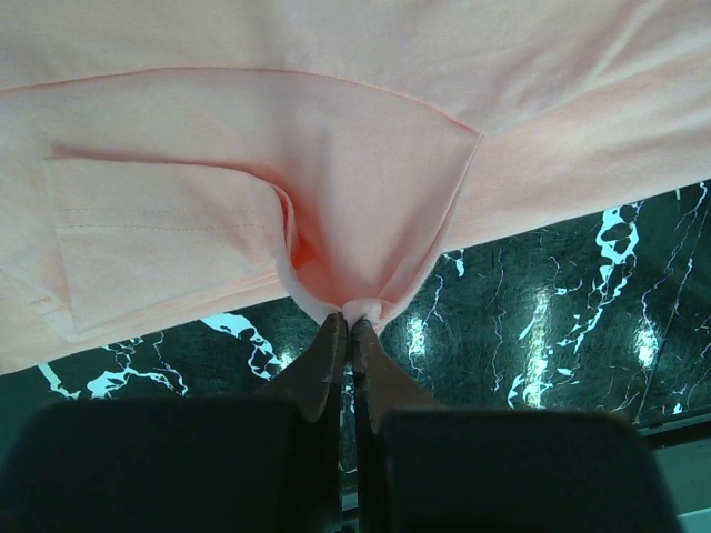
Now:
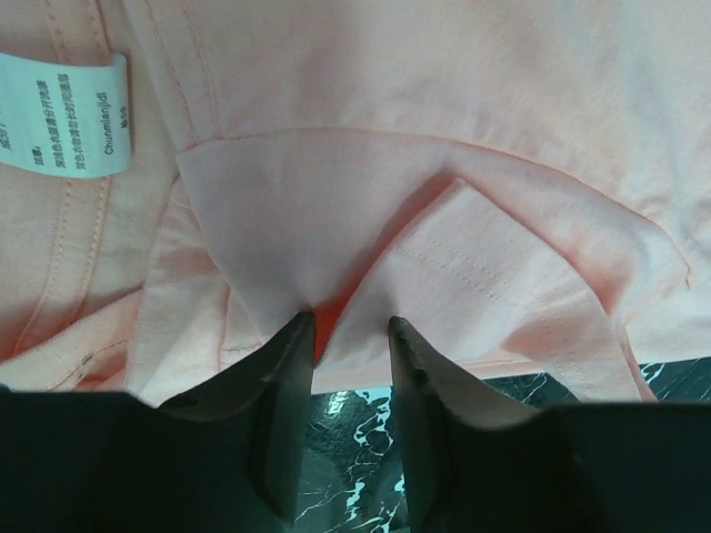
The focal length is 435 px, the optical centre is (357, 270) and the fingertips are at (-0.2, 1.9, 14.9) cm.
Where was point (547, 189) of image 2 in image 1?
[146, 91]
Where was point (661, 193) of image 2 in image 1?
[292, 39]
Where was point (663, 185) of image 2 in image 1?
[289, 30]
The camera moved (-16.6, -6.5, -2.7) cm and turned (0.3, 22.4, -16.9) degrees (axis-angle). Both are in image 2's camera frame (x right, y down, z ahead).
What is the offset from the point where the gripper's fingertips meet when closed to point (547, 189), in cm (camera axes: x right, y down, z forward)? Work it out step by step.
In image 1: (146, 91)
Lens distortion: small
Without the rotation = (146, 91) rotated by (-0.3, -22.4, 16.9) degrees = (-32, -60)
Disparity in x = -32 - 547 = -579 px
Pixels from centre = -32 - 357 = -389 px
Depth = (focal length * move right - pixels from centre * move ahead) / disparity = (435 * (-16.6) - (-389) * (-2.7)) / (-579) = (-7221 - 1050.3) / (-579) = -8271.3 / (-579) = 14.3 cm
Right of the camera = (x - centre x) * depth / focal length = (547 - 357) * 14.3 / 435 = 6.2 cm
Down from the camera = (y - centre y) * depth / focal length = (189 - 270) * 14.3 / 435 = -2.7 cm
Offset = (right, down, depth) - fingertips = (6.2, -2.7, 14.3) - (-0.2, 1.9, 14.9) = (6.4, -4.6, -0.6) cm
Between the fingers? no
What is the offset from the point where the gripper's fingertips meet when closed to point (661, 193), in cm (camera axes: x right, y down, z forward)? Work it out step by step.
In image 1: (292, 39)
Lens distortion: small
Without the rotation = (292, 39) rotated by (-0.3, -22.4, 16.9) degrees = (184, -21)
Disparity in x = 184 - 661 = -477 px
Pixels from centre = 184 - 357 = -173 px
Depth = (focal length * move right - pixels from centre * move ahead) / disparity = (435 * (-16.6) - (-173) * (-2.7)) / (-477) = (-7221 - 467.1) / (-477) = -7688.1 / (-477) = 16.1 cm
Right of the camera ~ 11.4 cm
Down from the camera ~ -2.9 cm
Offset = (right, down, depth) - fingertips = (11.4, -2.9, 16.1) - (-0.2, 1.9, 14.9) = (11.6, -4.8, 1.2) cm
Between the fingers? no
